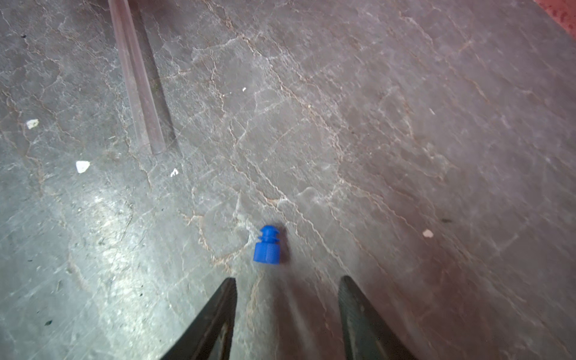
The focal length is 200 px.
The lateral offset of the blue stopper from the gripper fingertips is 1.1 centimetres to the left.
The blue stopper has a depth from the camera of 11.8 centimetres.
